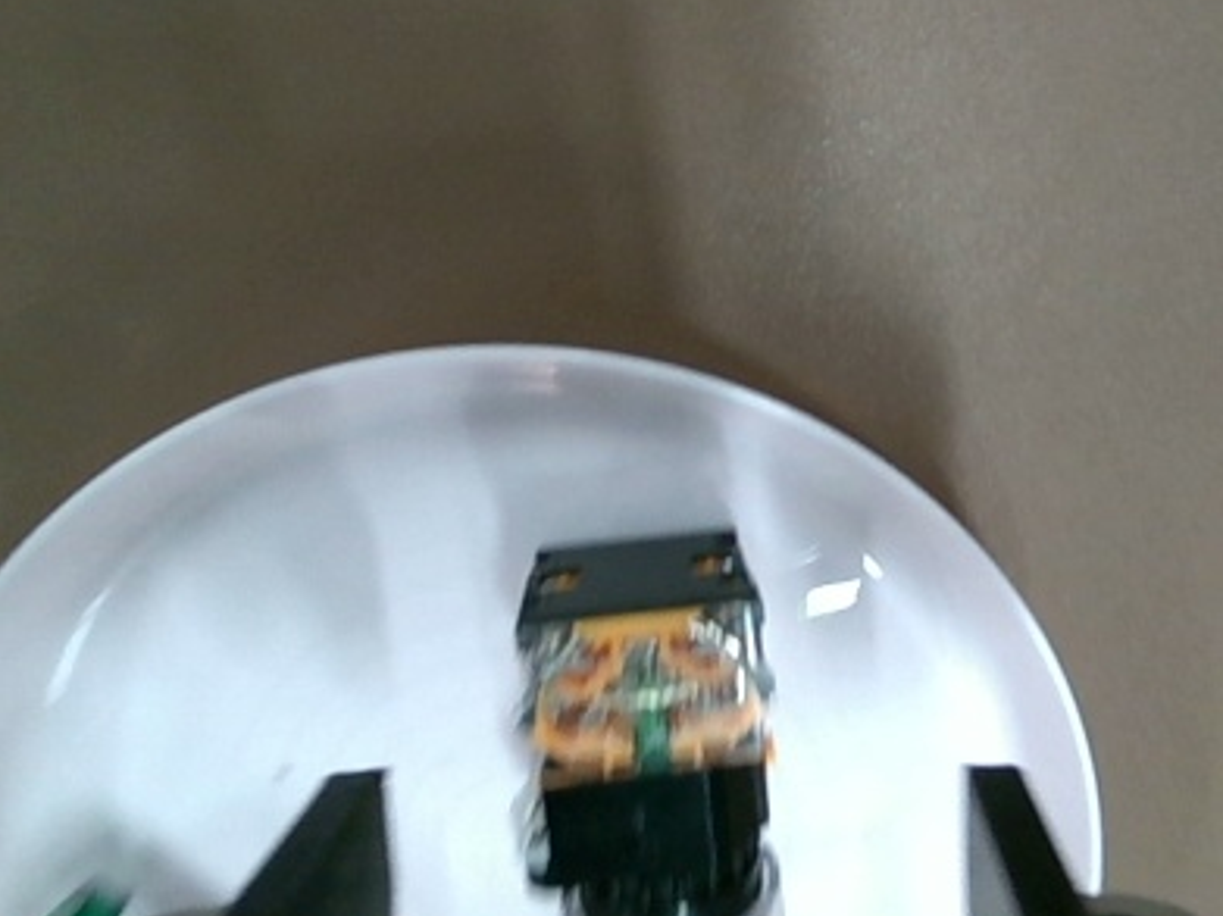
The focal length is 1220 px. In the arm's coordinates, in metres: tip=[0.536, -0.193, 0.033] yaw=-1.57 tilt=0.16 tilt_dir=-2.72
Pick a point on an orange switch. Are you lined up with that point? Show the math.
Orange switch: pixel (649, 754)
Going straight down, the gripper lands at: (674, 789)
Error right in the picture ≈ -0.003 m
Error up in the picture ≈ 0.005 m
Picture right, in the arm's axes = (cos(yaw), sin(yaw)) = (cos(-1.57), sin(-1.57)) = (0.001, -1.000)
Picture up, in the arm's axes = (-sin(yaw), cos(yaw)) = (1.000, 0.001)
Move = error right × picture right + error up × picture up = -0.003 × (0.001, -1.000) + 0.005 × (1.000, 0.001) = (0.005, 0.003) m
Goal = tip + move = (0.536, -0.193) + (0.005, 0.003) = (0.541, -0.190) m
Length of the move = √(0.005² + 0.003²) = 0.006 m
Lined up (within 0.02 m)? 0.006 < 0.02, so yes
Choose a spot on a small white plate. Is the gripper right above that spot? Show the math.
Small white plate: pixel (157, 551)
Going straight down, the gripper lands at: (674, 789)
Error right in the picture ≈ -0.076 m
Error up in the picture ≈ 0.028 m
Picture right, in the arm's axes = (cos(yaw), sin(yaw)) = (cos(-1.57), sin(-1.57)) = (0.001, -1.000)
Picture up, in the arm's axes = (-sin(yaw), cos(yaw)) = (1.000, 0.001)
Move = error right × picture right + error up × picture up = -0.076 × (0.001, -1.000) + 0.028 × (1.000, 0.001) = (0.028, 0.076) m
Goal = tip + move = (0.536, -0.193) + (0.028, 0.076) = (0.564, -0.117) m
Length of the move = √(0.028² + 0.076²) = 0.081 m
Lined up (within 0.02 m)? 0.081 ≥ 0.02, so no
